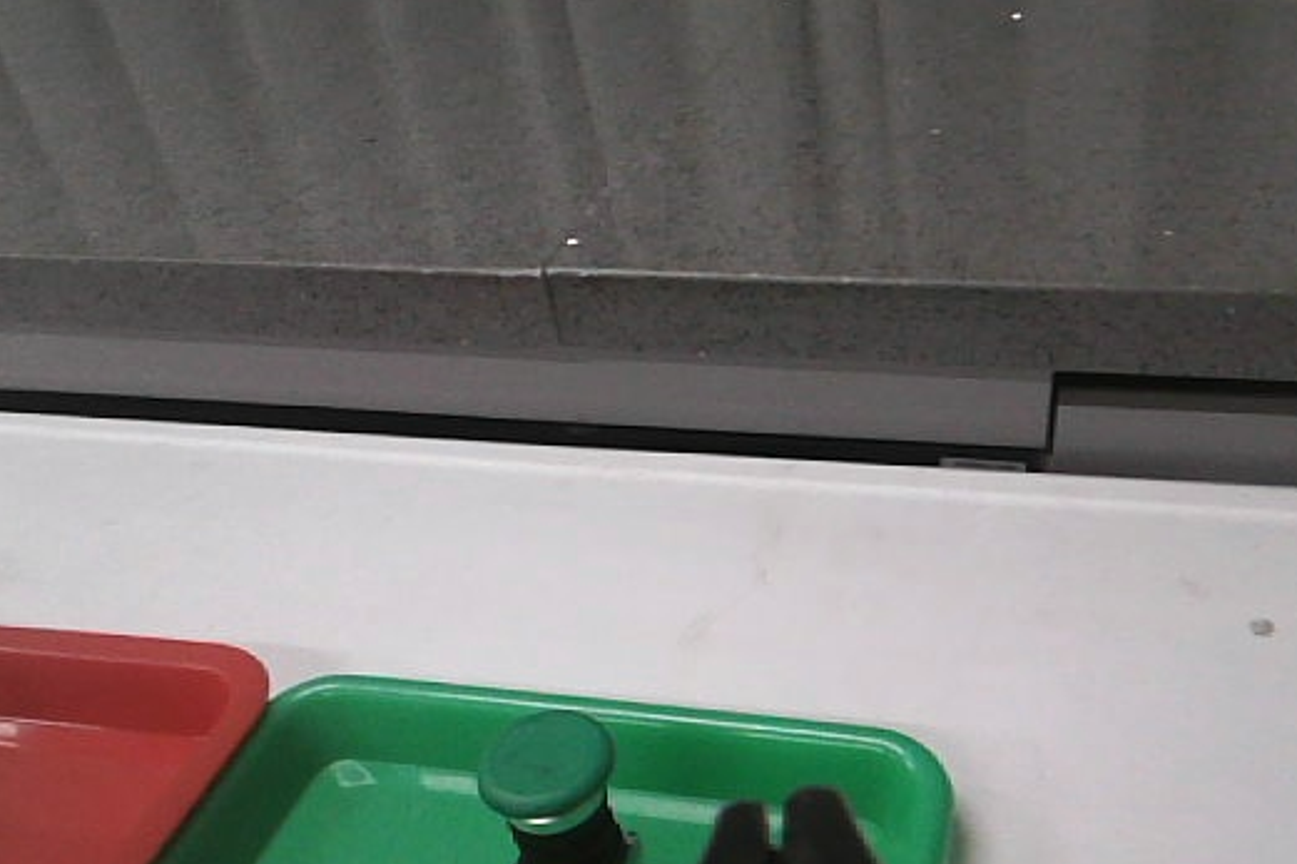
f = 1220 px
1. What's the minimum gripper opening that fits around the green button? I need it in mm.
35mm
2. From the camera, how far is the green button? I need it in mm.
339mm
